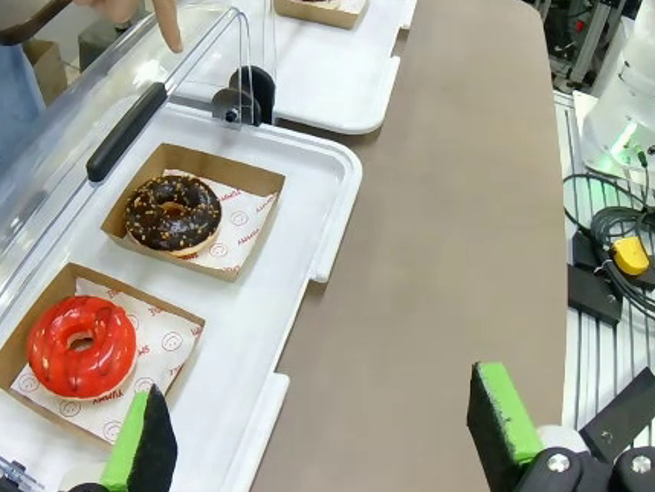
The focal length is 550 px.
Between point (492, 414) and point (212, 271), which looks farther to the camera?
point (212, 271)

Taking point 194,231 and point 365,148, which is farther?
point 365,148

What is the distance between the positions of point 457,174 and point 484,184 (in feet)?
0.11

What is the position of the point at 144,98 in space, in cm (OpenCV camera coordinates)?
(-12.1, -9.8, 34.5)

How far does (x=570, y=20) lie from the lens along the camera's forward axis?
2409 millimetres

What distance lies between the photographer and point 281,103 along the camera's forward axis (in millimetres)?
660

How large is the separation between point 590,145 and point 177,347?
82.3 cm

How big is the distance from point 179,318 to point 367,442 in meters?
0.19

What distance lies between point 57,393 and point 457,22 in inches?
32.11

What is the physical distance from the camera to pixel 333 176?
593mm

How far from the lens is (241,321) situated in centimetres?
47.4

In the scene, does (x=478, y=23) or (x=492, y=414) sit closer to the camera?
(x=492, y=414)

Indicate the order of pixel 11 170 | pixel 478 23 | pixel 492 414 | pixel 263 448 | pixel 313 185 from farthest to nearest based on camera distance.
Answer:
1. pixel 478 23
2. pixel 313 185
3. pixel 263 448
4. pixel 11 170
5. pixel 492 414

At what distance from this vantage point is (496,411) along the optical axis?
11.2 cm

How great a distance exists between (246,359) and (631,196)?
750mm

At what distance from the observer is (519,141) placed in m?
0.69

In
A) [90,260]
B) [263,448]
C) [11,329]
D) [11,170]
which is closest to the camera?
[11,170]

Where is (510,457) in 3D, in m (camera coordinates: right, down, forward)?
(0.037, 0.042, 0.100)

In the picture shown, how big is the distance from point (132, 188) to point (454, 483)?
0.40m

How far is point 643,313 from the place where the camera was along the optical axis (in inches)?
27.30

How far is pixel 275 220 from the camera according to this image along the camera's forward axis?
55.0 centimetres

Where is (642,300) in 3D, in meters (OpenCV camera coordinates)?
(0.448, 0.079, 0.697)

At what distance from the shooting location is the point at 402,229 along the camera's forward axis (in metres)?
0.57
